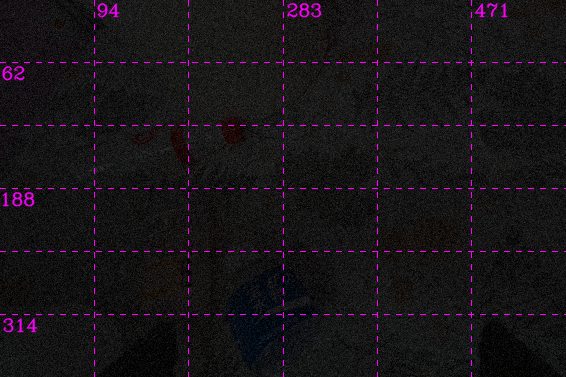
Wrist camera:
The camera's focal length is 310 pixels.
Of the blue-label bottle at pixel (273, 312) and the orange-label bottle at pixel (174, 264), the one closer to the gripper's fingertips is the blue-label bottle.
